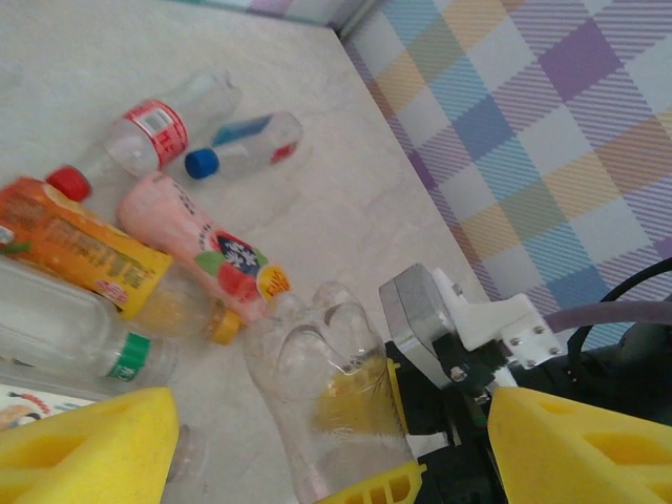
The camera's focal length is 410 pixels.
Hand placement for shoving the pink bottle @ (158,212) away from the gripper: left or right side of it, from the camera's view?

right

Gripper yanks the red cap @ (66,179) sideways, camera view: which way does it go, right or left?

right

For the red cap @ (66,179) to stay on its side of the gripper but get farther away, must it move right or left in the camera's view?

left

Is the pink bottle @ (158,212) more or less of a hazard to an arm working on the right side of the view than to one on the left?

less

